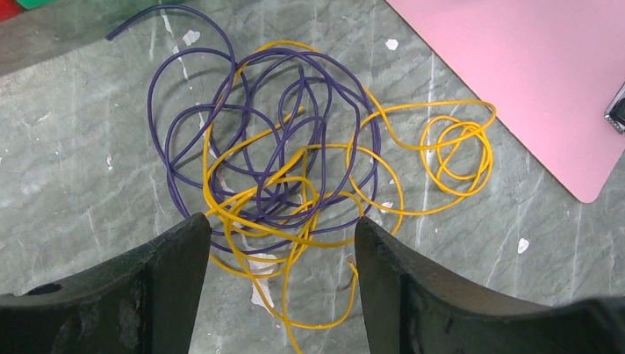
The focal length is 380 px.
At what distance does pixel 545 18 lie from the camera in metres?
0.251

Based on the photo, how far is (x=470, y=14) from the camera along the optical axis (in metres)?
0.234

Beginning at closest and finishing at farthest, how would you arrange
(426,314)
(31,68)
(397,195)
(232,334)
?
(426,314) < (31,68) < (232,334) < (397,195)

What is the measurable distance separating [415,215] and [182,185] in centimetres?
13.7

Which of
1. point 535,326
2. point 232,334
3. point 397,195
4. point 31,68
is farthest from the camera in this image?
point 397,195

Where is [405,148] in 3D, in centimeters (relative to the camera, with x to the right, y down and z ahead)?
(5.5, -1.7, 22.7)

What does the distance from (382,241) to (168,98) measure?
132mm

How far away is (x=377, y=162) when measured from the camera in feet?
0.719

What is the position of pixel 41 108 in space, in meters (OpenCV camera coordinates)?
(-0.126, -0.032, 0.170)

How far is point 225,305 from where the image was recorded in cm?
20.1

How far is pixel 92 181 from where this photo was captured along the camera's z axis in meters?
0.178

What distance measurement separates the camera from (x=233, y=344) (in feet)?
0.669

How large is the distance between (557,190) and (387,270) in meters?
0.225

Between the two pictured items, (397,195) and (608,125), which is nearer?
(397,195)

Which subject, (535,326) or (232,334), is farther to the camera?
(232,334)

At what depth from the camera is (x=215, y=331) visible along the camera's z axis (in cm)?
20.1

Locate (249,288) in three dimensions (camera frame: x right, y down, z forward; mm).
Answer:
(-34, 61, 205)

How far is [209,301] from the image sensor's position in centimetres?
19.9

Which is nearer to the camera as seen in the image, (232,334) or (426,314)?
(426,314)

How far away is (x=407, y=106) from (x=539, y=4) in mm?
117

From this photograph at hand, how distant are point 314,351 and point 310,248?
0.061m

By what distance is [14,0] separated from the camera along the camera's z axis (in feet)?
0.443

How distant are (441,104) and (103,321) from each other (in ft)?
0.706
